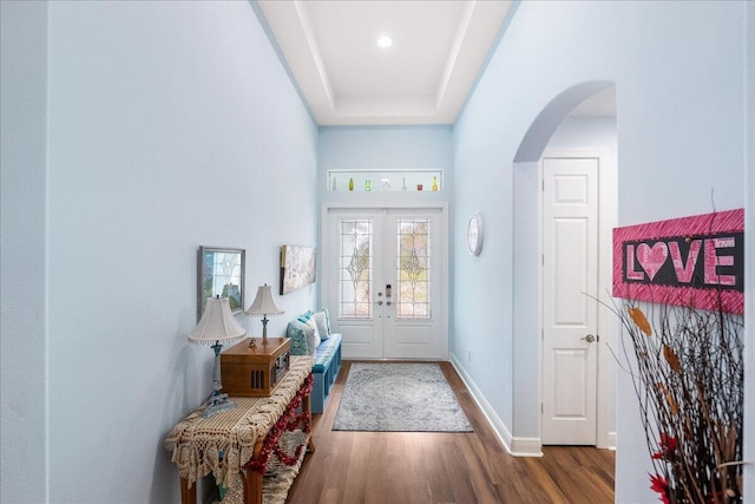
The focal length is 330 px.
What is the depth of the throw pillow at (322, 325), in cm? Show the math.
Endpoints: (318, 311), (327, 338)
True size: about 37.0 cm
Apparent size = sqrt((327 - 318)^2 + (338 - 311)^2) = 28 px
Depth = focal length * true size / apparent size = 330 * 37.0 / 28 = 436.1 cm
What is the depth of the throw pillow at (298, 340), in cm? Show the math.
Endpoints: (292, 320), (303, 355)
True size: about 36.3 cm
Apparent size = sqrt((303 - 292)^2 + (355 - 320)^2) = 37 px
Depth = focal length * true size / apparent size = 330 * 36.3 / 37 = 323.8 cm
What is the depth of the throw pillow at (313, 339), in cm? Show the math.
Endpoints: (309, 319), (314, 355)
True size: about 38.2 cm
Apparent size = sqrt((314 - 309)^2 + (355 - 319)^2) = 36 px
Depth = focal length * true size / apparent size = 330 * 38.2 / 36 = 350.2 cm
